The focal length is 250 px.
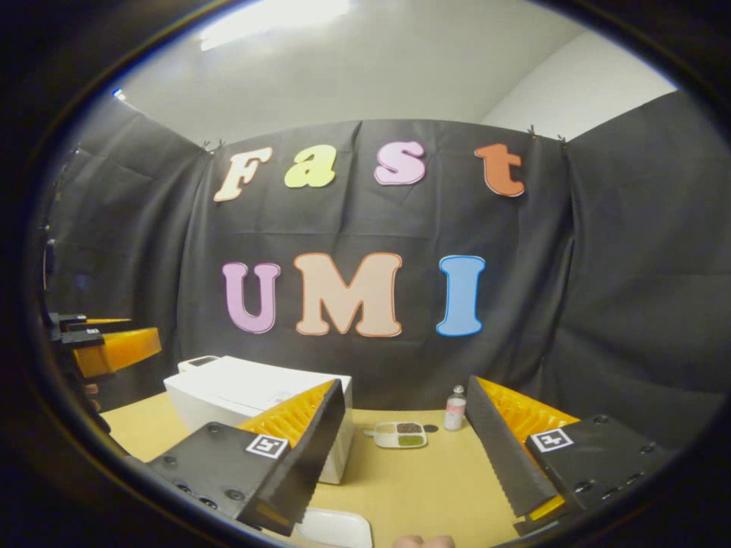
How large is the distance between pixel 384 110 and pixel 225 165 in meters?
2.000

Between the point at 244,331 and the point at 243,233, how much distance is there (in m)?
0.497

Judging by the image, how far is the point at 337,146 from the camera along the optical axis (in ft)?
3.300

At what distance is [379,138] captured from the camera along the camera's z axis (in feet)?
3.227

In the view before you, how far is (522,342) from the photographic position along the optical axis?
31.79 inches

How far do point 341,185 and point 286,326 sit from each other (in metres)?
0.694

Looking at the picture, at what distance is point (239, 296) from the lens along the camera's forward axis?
988 millimetres

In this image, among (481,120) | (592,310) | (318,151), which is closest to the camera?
(592,310)

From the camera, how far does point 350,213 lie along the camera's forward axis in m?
0.941

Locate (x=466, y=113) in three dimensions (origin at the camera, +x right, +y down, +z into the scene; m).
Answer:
(1.042, -2.089, 2.018)

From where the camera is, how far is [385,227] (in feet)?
2.992

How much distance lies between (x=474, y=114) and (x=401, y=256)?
250.2cm

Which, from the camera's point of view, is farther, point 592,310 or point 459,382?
point 459,382

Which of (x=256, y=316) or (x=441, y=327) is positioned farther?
(x=256, y=316)

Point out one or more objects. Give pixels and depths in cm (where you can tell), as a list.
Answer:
- food tray (400,434): 63.7 cm
- wooden worktop (438,475)
- small bottle (455,409): 64.8 cm

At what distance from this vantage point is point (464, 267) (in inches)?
33.57

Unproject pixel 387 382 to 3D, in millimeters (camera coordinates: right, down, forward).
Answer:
(75, 477, 858)

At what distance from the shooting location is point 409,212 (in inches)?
35.68
